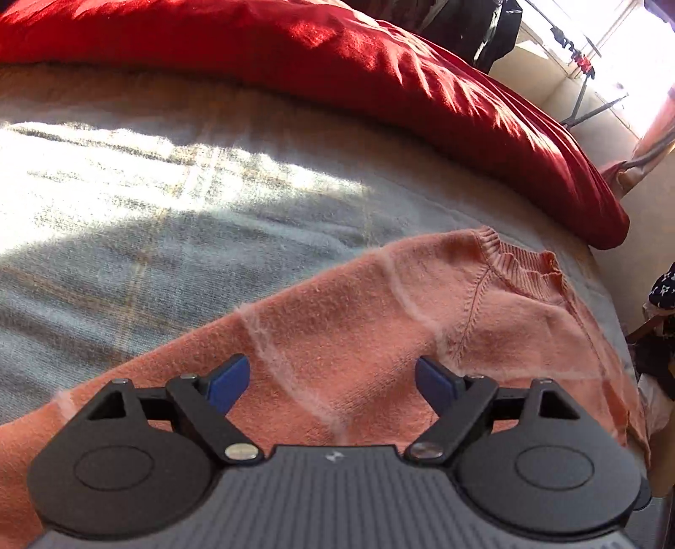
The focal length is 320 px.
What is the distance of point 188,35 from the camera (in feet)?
0.75

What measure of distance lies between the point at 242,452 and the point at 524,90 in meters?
2.64

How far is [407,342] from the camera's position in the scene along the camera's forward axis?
0.20 metres

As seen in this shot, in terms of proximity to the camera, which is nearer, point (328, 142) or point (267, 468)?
point (267, 468)

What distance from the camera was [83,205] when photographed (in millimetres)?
160

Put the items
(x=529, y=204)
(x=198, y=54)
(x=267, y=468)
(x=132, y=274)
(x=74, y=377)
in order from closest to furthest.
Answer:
(x=267, y=468) < (x=74, y=377) < (x=132, y=274) < (x=198, y=54) < (x=529, y=204)

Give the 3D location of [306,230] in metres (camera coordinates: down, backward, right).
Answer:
(-0.040, -0.228, -0.020)

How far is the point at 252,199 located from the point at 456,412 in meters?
0.20

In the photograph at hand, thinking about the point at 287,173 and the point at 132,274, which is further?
the point at 287,173

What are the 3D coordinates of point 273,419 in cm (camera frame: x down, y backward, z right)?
(6.7, -14.4, -3.0)

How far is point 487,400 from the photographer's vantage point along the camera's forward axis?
8.1cm

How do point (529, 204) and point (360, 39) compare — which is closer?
point (360, 39)

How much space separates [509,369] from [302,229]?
20.3cm

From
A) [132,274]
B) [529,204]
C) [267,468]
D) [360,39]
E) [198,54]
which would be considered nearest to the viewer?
[267,468]

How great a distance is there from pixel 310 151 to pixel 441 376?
0.24 m

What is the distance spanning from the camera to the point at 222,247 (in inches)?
7.57

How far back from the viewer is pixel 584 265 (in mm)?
514

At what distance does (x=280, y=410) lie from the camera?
14.8 cm

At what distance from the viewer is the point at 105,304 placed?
141mm

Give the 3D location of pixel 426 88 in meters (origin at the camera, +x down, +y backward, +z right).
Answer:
(-0.246, -0.326, 0.115)

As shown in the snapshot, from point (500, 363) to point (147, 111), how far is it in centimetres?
39.6

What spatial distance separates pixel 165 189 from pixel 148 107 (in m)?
0.13

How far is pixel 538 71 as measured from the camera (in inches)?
60.92
